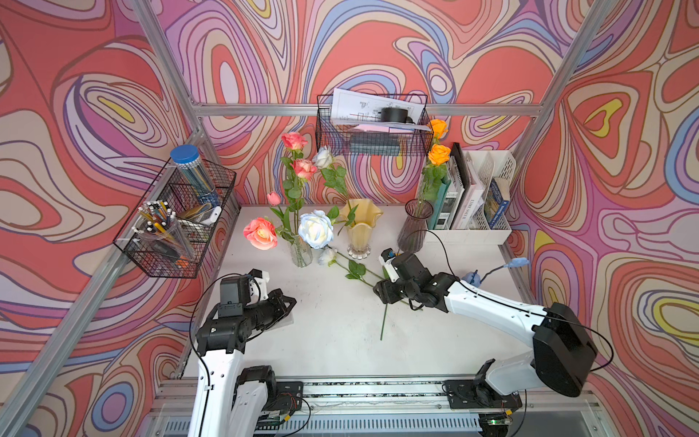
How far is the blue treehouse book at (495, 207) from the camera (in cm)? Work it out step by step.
True size ≈ 16.1 cm
Edge pixels: (489, 227), (501, 187)
Size in pixels = √((501 − 489)² + (227 − 187)²) = 42 px
Focal length ≈ 270 px
Distance = focal length × true size ÷ size in pixels = 270 × 16.1 ÷ 42 = 103.5 cm
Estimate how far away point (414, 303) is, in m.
0.93
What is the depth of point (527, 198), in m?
1.02
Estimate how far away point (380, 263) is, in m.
0.80
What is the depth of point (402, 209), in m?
0.92
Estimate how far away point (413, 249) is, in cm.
102.7
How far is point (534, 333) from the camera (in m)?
0.44
